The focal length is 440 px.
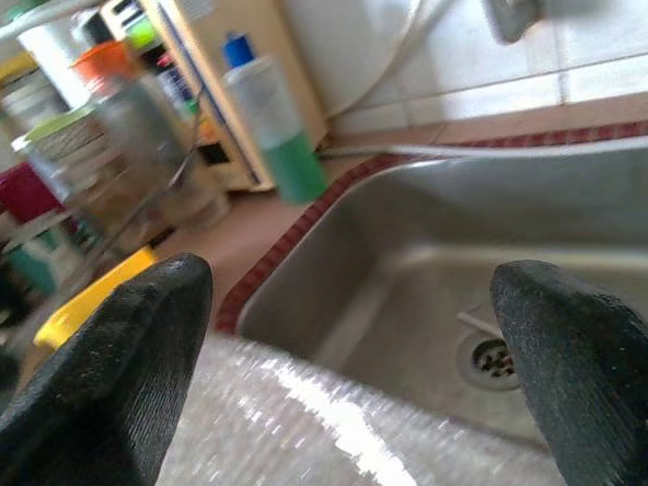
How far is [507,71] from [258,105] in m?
0.273

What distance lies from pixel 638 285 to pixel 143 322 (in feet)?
1.621

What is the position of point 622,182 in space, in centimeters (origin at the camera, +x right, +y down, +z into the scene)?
(27.0, -5.5, 40.3)

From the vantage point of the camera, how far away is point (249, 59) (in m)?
0.459

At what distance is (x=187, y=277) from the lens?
0.284 feet

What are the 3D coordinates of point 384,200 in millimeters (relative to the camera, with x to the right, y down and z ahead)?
(75, -52, 550)

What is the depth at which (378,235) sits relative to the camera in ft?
1.861

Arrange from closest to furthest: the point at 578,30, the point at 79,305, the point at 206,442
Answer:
the point at 206,442 → the point at 79,305 → the point at 578,30

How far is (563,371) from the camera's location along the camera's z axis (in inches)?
2.92

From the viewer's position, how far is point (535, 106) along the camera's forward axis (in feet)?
1.608

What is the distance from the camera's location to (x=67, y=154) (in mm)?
543

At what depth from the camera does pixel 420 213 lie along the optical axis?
552mm

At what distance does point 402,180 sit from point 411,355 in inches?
8.10

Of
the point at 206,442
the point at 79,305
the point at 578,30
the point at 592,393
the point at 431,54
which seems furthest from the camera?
the point at 431,54

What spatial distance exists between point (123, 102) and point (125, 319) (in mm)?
523

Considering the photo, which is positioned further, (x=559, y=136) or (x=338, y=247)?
(x=338, y=247)

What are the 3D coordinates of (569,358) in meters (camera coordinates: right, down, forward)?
(0.040, 0.019, 0.072)

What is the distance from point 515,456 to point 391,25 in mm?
477

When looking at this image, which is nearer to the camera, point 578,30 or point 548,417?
point 548,417

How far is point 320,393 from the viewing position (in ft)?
0.853

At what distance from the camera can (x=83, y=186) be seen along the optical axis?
1.815 ft

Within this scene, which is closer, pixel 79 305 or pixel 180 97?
pixel 79 305

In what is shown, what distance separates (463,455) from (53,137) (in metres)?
0.564
